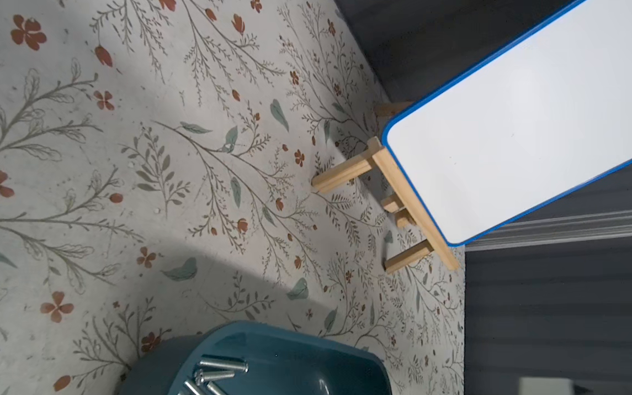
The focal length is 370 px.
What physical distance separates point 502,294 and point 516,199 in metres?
0.487

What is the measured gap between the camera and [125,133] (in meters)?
0.229

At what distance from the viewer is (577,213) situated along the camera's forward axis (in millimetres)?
801

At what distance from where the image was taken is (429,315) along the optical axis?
24.25 inches

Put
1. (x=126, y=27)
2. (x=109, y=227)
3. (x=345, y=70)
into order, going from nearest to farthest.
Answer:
(x=109, y=227) → (x=126, y=27) → (x=345, y=70)

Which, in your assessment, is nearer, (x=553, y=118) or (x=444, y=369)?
(x=553, y=118)

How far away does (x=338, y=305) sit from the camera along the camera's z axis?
396mm

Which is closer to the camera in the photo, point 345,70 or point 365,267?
point 365,267

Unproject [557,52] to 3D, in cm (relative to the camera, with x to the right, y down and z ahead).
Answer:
(19.9, -11.1, 32.3)

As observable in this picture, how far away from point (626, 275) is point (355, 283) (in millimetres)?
626

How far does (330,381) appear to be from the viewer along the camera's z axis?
0.346m

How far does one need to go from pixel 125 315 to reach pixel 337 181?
0.780 ft

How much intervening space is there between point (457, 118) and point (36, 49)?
318 mm

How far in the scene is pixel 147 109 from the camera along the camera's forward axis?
0.245 m

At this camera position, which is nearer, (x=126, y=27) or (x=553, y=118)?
(x=126, y=27)

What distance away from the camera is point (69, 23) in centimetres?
21.2

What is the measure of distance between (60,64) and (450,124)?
30.4cm

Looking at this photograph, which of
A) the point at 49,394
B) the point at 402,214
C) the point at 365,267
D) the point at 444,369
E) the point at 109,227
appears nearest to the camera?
the point at 49,394

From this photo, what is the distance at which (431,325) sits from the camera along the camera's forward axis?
0.621 meters

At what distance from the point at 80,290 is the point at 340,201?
0.292 m

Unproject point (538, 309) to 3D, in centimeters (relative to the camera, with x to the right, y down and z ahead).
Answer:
(46.1, 21.8, 77.7)

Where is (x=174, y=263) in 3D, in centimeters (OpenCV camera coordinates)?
(-9.5, 4.1, 24.1)

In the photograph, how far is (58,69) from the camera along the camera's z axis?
0.665 feet
